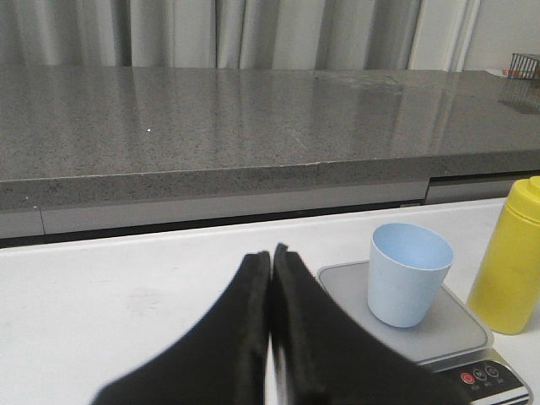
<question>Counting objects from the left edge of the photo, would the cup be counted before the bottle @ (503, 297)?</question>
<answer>yes</answer>
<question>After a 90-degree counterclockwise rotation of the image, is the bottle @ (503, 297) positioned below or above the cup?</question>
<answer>above</answer>
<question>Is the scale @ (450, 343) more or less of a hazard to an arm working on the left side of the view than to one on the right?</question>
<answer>less</answer>
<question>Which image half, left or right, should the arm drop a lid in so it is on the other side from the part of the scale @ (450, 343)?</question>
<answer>left</answer>
